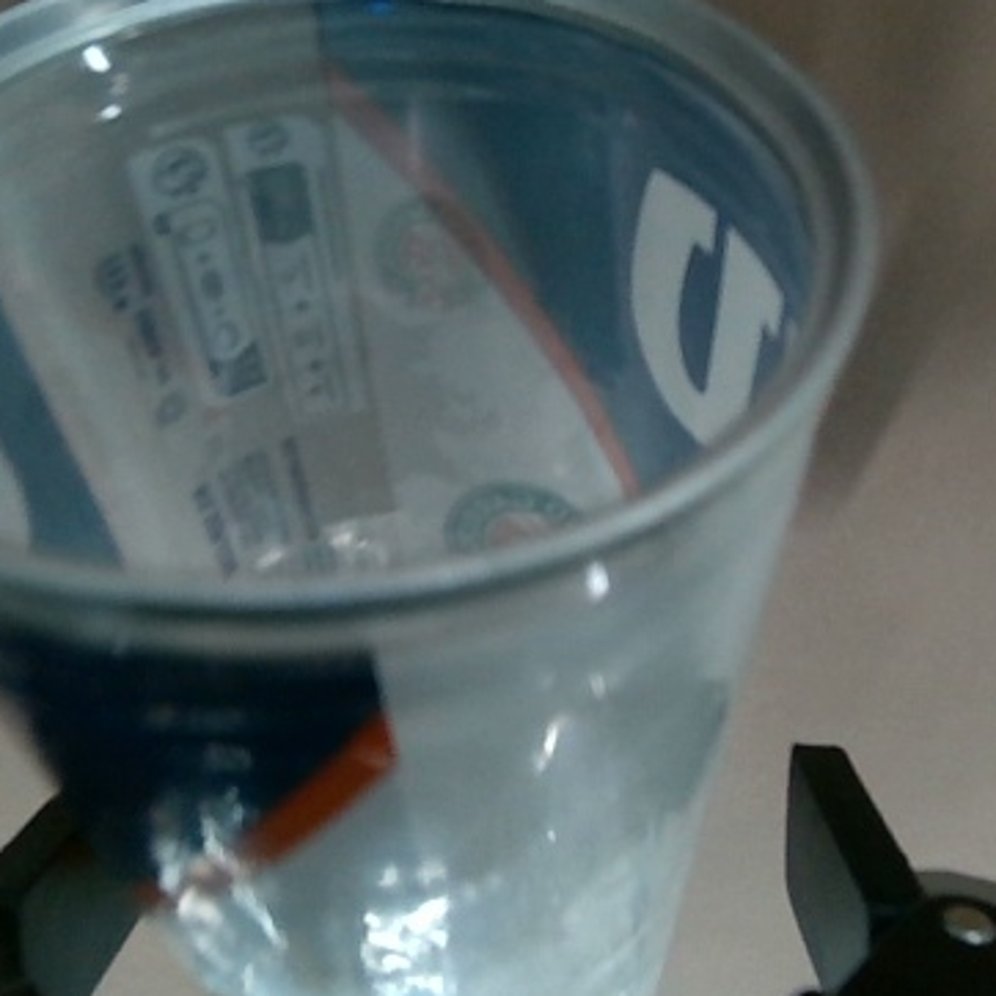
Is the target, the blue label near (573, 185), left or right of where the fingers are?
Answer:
right
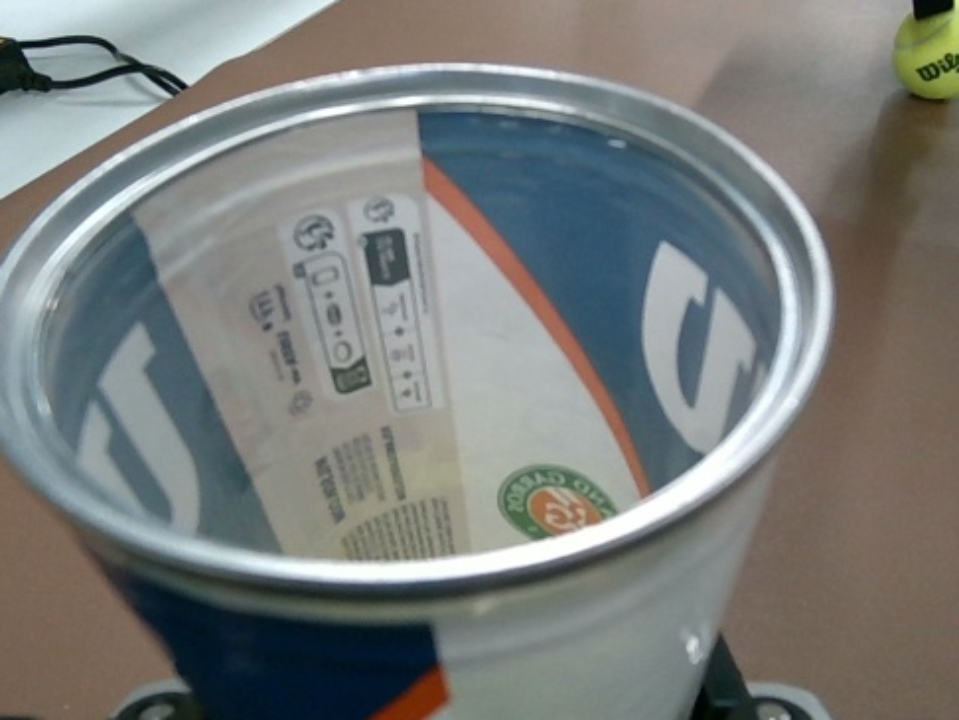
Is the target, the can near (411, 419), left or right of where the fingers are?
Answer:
left
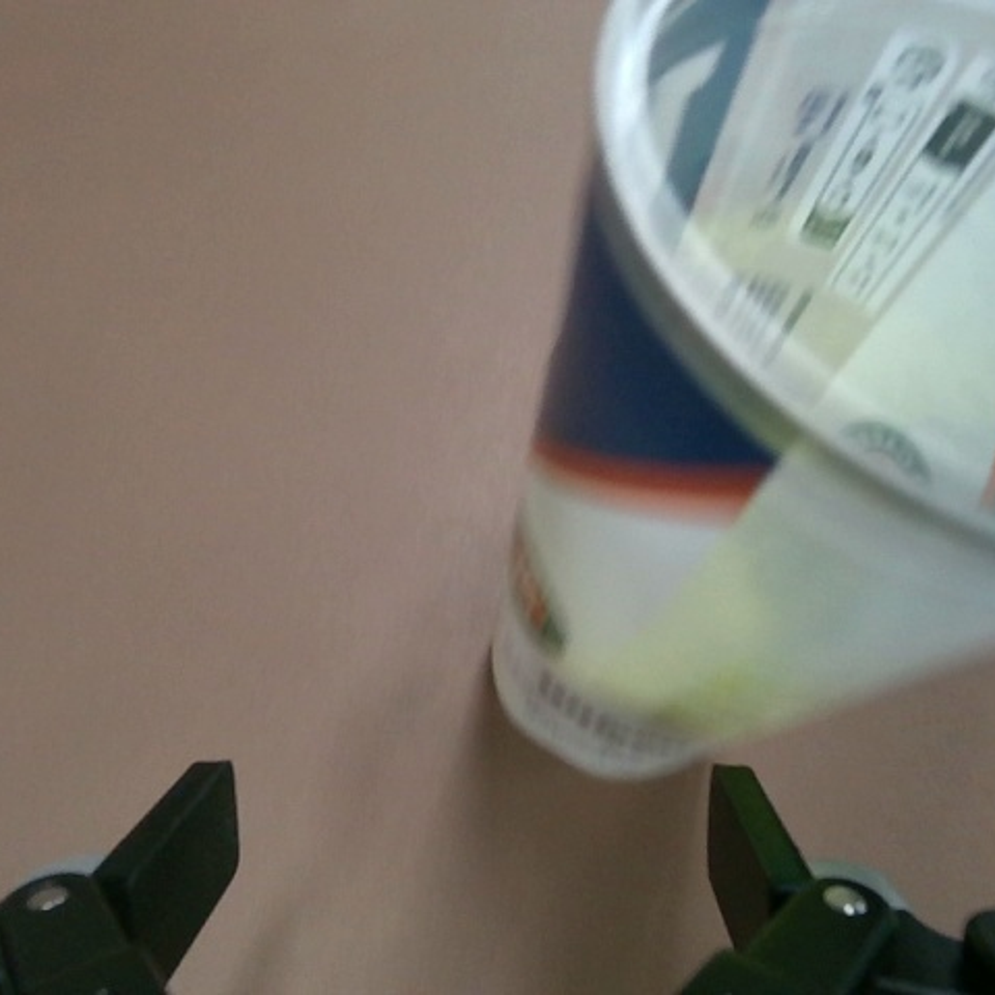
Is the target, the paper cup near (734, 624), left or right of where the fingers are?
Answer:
right
